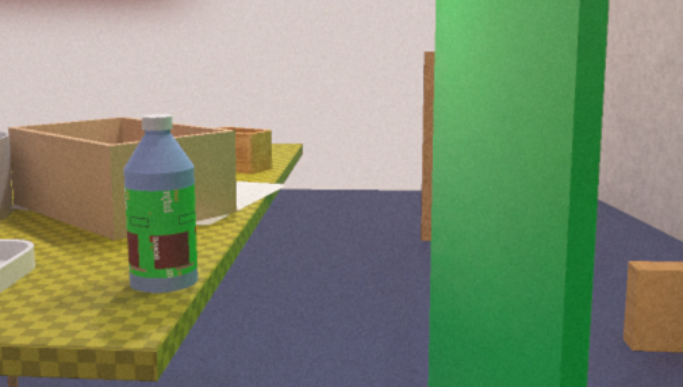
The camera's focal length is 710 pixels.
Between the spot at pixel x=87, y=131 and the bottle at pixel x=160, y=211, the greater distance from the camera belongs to the spot at pixel x=87, y=131.
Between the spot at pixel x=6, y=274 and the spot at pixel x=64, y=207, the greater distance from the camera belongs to the spot at pixel x=64, y=207.
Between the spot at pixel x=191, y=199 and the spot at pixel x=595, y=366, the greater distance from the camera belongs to the spot at pixel x=595, y=366.
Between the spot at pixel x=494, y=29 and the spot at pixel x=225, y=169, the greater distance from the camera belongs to the spot at pixel x=225, y=169.
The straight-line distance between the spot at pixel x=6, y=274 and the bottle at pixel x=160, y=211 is 178 mm.
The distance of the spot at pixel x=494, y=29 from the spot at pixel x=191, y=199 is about 412 mm.
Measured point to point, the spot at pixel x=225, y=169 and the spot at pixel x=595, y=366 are 2074 mm apart.
